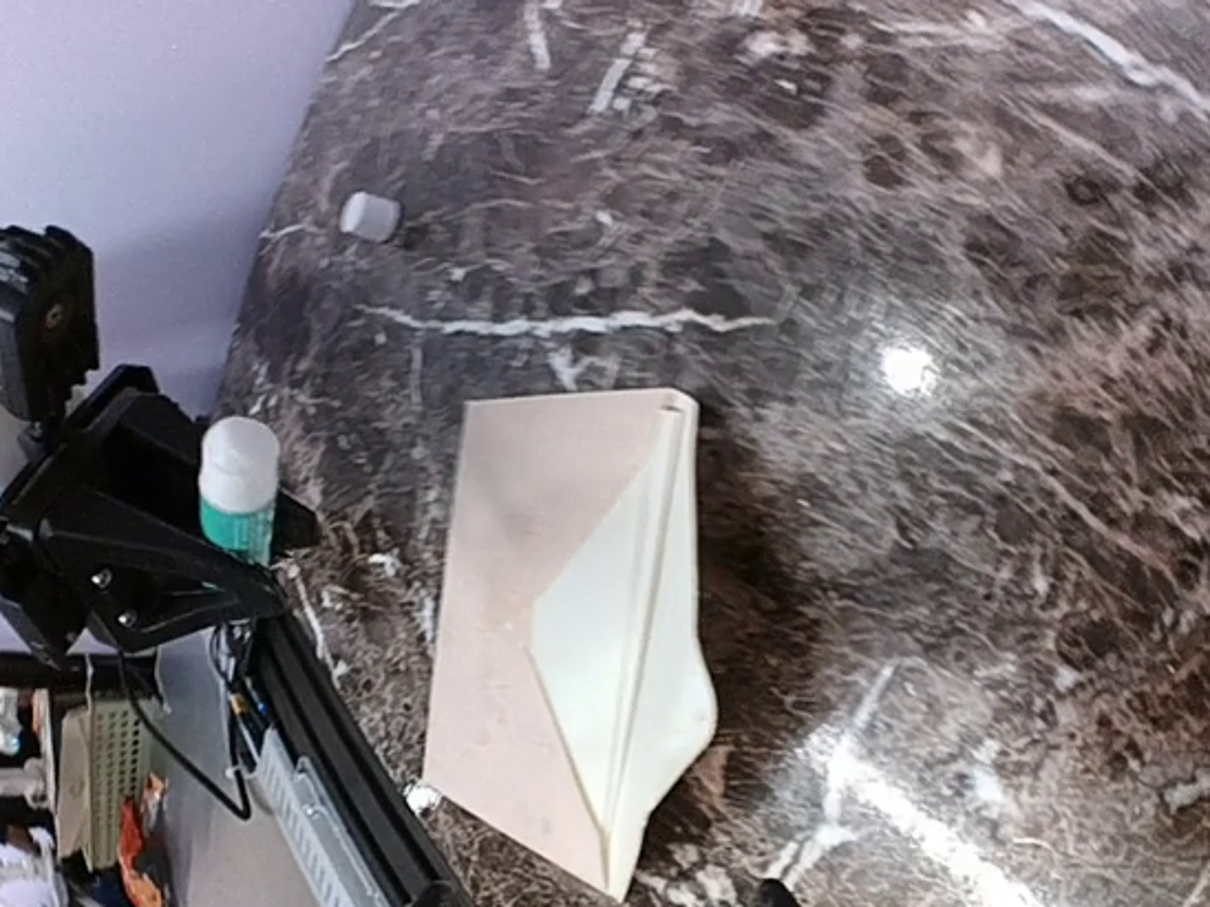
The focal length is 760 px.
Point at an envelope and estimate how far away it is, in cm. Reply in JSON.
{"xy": [572, 707], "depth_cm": 24.1}
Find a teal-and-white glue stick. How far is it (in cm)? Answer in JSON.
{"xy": [235, 473], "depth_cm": 18.8}
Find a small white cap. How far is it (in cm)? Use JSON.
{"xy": [367, 215], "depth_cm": 36.4}
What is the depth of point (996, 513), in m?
0.15
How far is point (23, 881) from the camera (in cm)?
239.6
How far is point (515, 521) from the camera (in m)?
0.27
